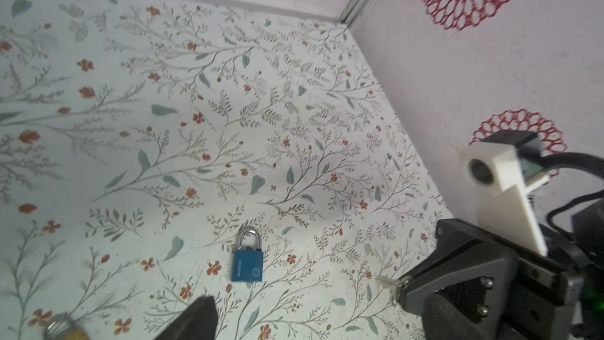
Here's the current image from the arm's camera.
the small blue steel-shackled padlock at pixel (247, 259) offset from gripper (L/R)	0.09 m to the left.
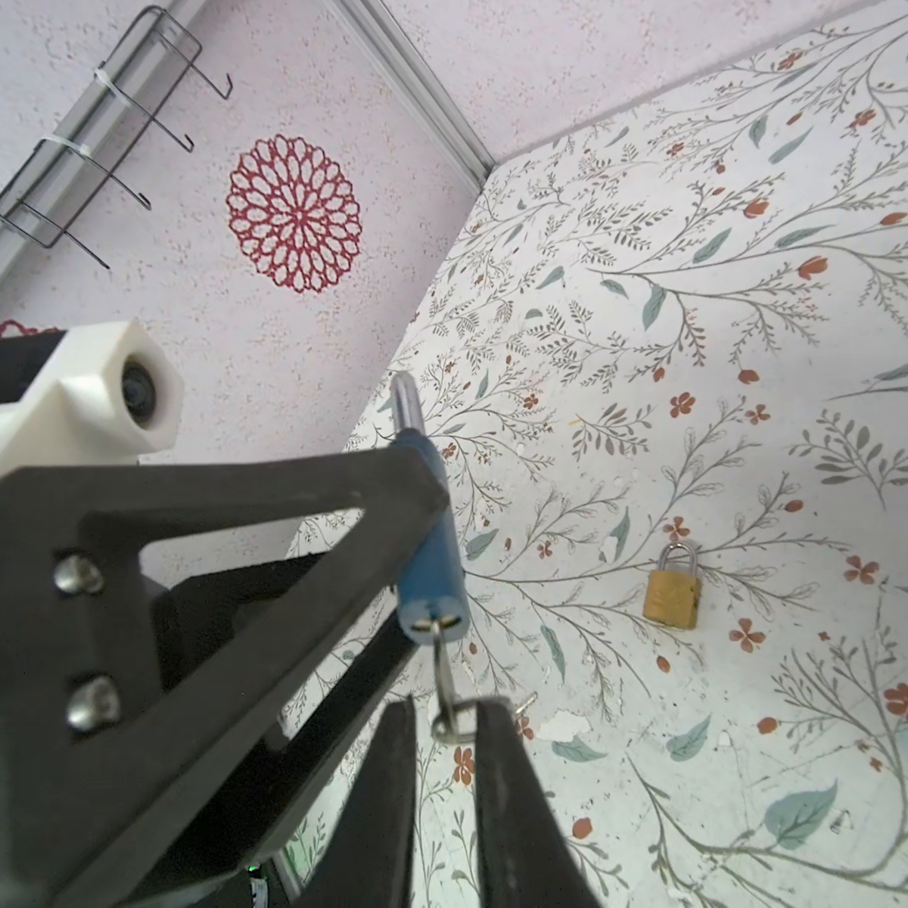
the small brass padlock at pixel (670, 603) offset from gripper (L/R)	0.12 m to the right.
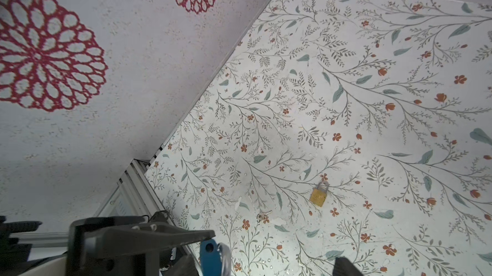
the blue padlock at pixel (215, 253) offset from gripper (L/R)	0.04 m to the left.
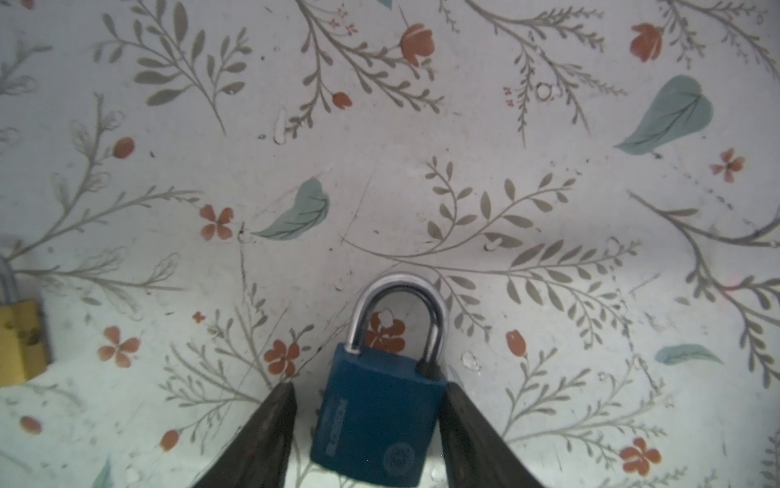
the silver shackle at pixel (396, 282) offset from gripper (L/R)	0.01 m to the right.
